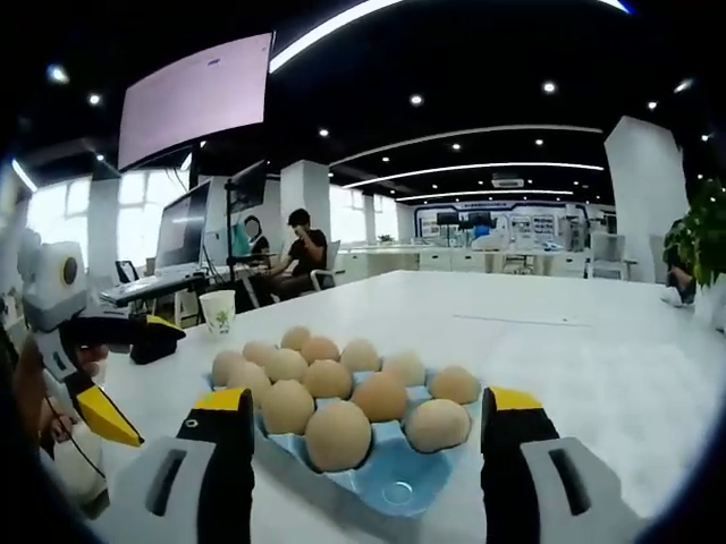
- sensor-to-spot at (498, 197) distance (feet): 16.8
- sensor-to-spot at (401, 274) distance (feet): 3.4
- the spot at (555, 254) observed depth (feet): 6.5
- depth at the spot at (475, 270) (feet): 8.1
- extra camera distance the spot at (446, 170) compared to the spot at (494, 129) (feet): 6.6
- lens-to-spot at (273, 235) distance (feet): 16.3
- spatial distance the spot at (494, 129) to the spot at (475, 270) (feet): 8.3
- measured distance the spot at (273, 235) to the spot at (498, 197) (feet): 18.0
